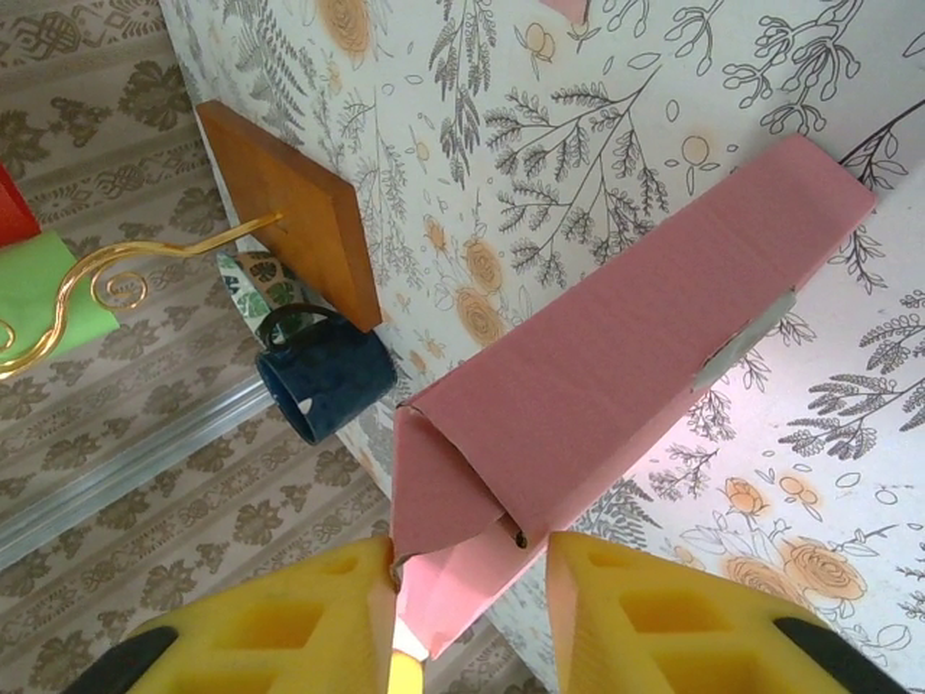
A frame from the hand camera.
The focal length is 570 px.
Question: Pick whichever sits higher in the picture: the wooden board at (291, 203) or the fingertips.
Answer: In the picture, the wooden board at (291, 203) appears higher than the fingertips.

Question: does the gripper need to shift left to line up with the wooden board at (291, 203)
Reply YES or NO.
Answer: YES

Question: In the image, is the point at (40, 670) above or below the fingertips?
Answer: The point at (40, 670) appears below the fingertips in the image.

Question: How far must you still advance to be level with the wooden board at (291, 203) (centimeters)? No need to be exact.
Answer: 35 cm along the approach axis.

